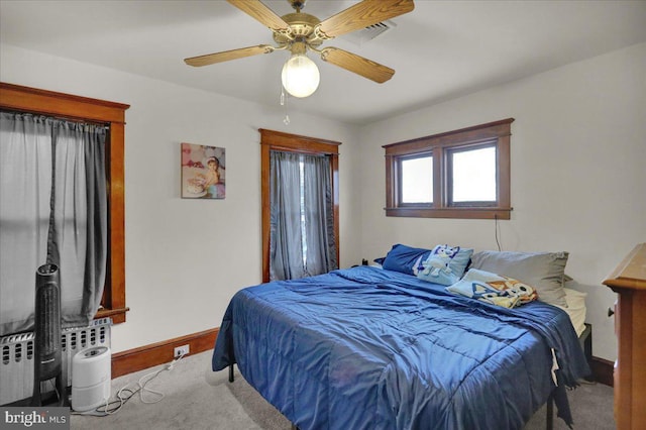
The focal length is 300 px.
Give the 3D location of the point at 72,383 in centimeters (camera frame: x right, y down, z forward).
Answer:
(-169, 113, 204)

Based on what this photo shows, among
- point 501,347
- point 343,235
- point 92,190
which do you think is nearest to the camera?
point 501,347

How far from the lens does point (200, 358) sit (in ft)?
9.08

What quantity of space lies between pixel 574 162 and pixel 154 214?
3524 mm

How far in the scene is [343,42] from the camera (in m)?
2.08

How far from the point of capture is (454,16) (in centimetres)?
180

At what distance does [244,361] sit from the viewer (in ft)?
6.96

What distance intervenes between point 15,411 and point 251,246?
199 cm

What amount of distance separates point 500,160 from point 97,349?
3630 mm

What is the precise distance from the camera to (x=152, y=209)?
2.66 metres

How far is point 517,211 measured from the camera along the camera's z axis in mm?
2746

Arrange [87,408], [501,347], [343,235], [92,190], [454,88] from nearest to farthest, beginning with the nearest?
[501,347] < [87,408] < [92,190] < [454,88] < [343,235]

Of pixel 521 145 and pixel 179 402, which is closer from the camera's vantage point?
pixel 179 402

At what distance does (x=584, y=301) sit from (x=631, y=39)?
189 cm

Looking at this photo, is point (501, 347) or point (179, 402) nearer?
point (501, 347)

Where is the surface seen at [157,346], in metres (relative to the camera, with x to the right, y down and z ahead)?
(-1.43, 1.14, 2.63)

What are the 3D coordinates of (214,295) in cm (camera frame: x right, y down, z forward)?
(-108, 80, 302)

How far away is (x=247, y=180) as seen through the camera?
3.22m

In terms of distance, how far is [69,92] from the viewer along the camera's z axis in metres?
2.30

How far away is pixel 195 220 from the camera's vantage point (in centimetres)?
289

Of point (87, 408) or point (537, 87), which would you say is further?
point (537, 87)

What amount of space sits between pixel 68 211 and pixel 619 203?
162 inches

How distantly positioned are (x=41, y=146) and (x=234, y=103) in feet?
5.24
